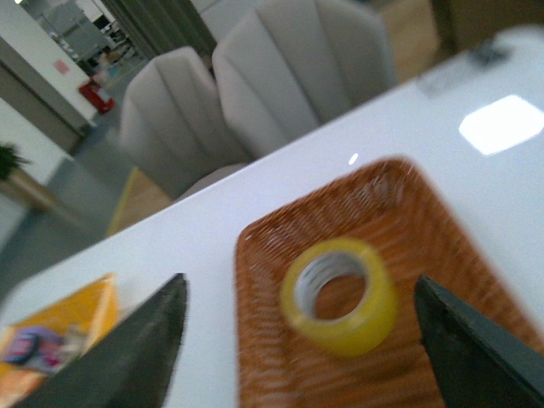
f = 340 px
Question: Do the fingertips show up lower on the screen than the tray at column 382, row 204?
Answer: yes

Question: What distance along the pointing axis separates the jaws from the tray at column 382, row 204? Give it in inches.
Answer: 11.9

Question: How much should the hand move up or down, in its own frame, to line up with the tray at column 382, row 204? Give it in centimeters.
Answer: 14.4 down

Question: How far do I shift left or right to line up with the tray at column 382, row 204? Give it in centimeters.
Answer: 13.3 right

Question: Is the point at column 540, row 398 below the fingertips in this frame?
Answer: yes

